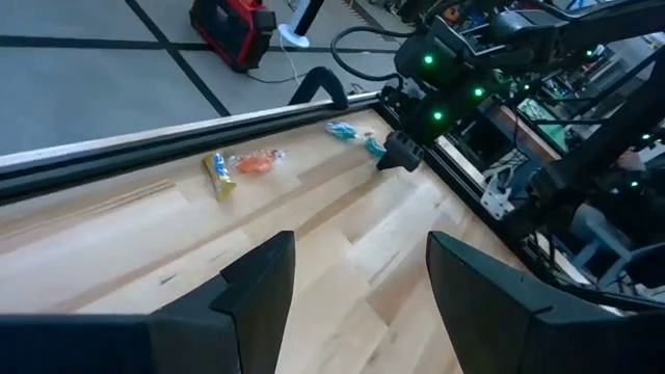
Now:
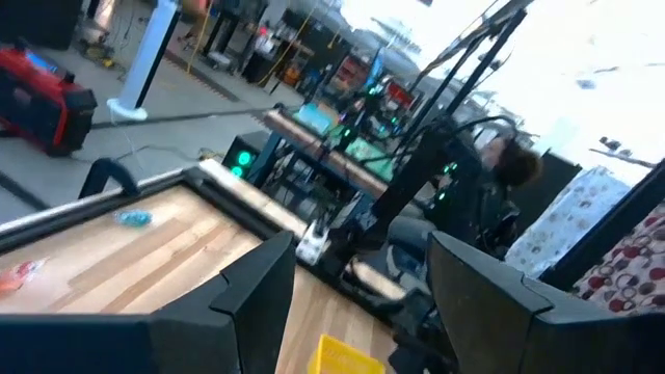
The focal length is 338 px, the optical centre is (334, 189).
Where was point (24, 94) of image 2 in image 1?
[222, 11]
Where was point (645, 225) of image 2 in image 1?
out of view
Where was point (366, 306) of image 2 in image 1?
[547, 281]
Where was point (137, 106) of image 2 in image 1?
[302, 34]
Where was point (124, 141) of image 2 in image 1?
[289, 66]
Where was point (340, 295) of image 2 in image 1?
[518, 259]
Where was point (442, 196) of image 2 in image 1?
[634, 184]
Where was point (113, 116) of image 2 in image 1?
[282, 41]
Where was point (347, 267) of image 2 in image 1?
[531, 235]
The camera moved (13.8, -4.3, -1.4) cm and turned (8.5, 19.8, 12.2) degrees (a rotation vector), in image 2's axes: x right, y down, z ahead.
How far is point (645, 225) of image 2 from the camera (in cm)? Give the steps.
Match in image 1: out of view, so can't triangulate
Depth by eye ≈ 242.3 cm
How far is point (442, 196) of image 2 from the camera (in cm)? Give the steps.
Match in image 1: (634, 184)
Lens distortion: small
Corrected for the turn = (634, 184) rotated by (-8.5, -19.8, -12.2) degrees = (468, 190)
Parallax in x = 468 − 442 = 26 px
Pixels from centre = 468 − 334 = 134 px
Depth = (focal length × move right − pixels from centre × move ahead) ÷ parallax = (338 × 13.8 − 134 × (-1.4)) ÷ 26 = (4664.4 − (-187.6)) ÷ 26 = 4852 ÷ 26 = 186.6 cm
